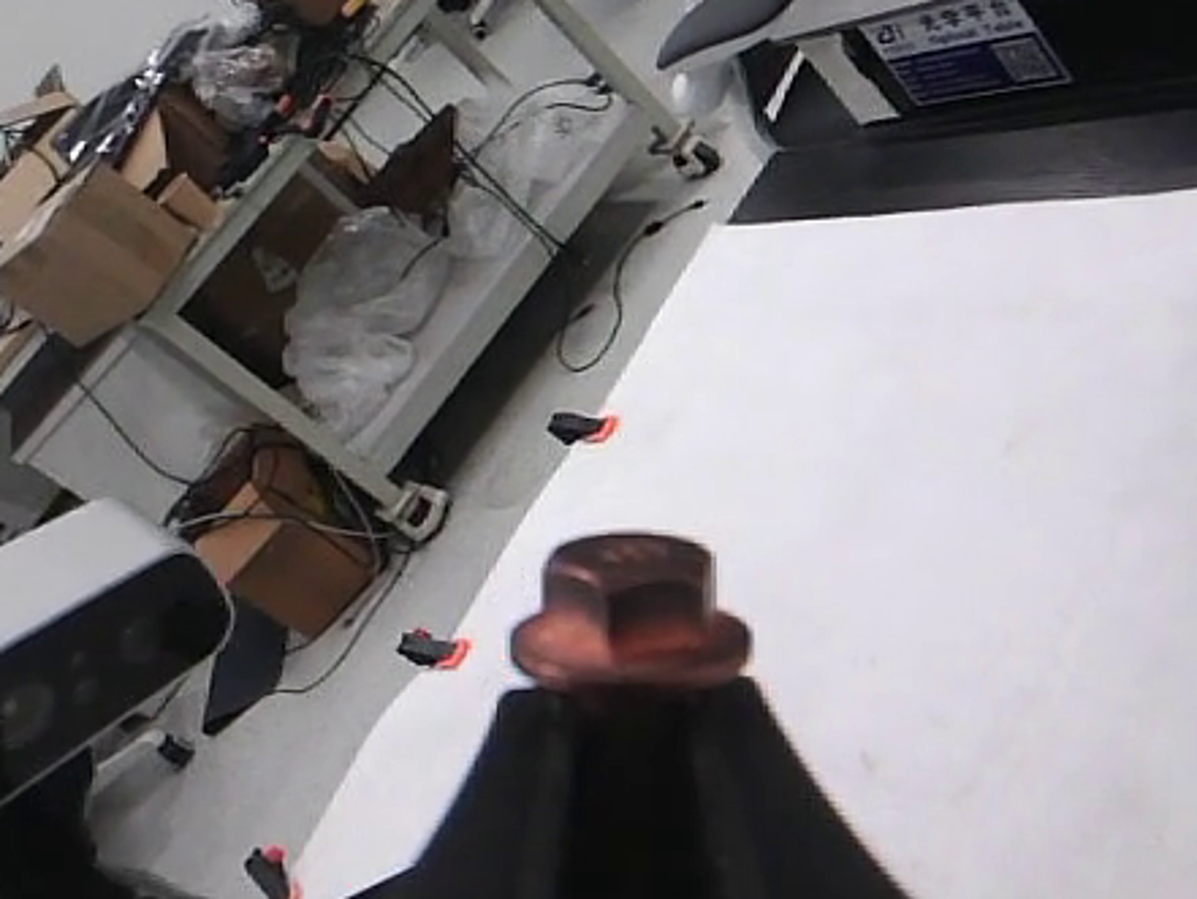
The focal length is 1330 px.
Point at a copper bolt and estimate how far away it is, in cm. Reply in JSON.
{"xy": [628, 615], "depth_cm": 10.2}
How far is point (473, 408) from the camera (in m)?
2.49
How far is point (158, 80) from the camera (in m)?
2.28
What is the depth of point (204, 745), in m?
2.34
